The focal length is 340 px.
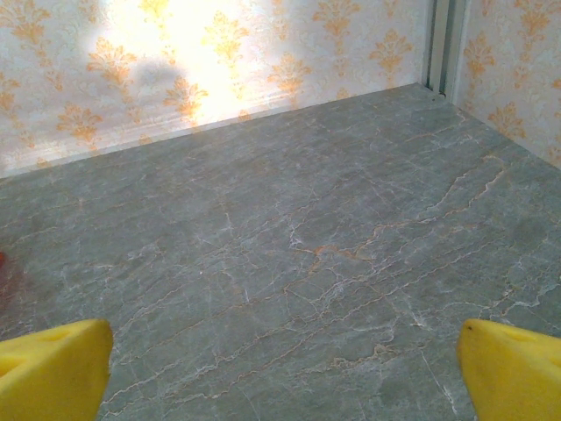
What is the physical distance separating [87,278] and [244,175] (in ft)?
0.536

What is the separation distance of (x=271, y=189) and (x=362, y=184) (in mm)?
83

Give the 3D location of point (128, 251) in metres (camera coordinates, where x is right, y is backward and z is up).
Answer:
(-0.129, -0.282, -0.036)

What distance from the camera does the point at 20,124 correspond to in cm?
43.5

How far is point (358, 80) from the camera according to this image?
18.88 inches

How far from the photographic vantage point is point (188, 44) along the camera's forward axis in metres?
0.418

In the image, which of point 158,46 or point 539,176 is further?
point 158,46

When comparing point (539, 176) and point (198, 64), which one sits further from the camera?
point (198, 64)

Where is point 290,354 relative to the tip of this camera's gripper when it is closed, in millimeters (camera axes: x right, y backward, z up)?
(3, -95, -46)

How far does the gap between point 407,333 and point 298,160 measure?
0.208 metres

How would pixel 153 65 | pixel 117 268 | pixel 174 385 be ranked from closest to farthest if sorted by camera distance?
pixel 174 385 → pixel 117 268 → pixel 153 65

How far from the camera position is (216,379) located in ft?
0.606

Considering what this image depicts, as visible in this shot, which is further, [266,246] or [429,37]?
[429,37]

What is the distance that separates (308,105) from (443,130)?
0.644 ft

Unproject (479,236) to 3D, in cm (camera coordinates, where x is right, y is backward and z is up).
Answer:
(13.4, -23.3, -2.0)

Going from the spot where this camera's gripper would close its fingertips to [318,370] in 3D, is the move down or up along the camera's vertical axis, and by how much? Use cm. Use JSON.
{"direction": "down", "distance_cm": 5.1}

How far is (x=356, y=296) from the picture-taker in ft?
0.696

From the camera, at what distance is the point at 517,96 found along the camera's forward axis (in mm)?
357

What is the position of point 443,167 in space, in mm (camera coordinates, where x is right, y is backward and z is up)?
(140, -301, 35)

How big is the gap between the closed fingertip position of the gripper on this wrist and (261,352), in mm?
111

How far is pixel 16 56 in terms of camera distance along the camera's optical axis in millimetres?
394

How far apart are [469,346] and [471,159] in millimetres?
260

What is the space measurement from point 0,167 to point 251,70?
362 mm

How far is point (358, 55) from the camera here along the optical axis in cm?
46.1

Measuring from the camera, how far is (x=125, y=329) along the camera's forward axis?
22.0 centimetres

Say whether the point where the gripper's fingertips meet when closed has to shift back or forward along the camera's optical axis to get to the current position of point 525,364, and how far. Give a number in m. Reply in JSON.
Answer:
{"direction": "back", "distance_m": 0.025}

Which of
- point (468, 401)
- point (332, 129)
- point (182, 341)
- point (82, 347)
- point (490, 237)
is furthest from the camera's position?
point (332, 129)
